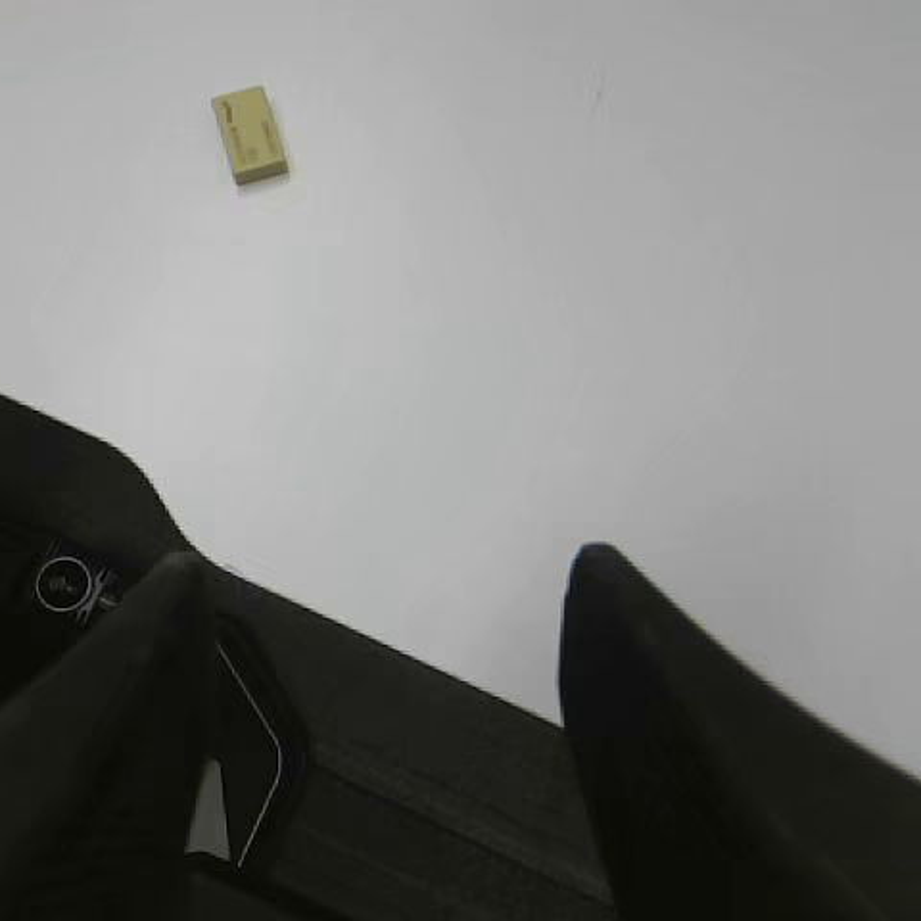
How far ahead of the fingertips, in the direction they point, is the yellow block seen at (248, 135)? 277 millimeters
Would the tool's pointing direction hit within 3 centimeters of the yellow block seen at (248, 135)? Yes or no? No
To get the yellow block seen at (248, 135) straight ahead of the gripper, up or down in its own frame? Up
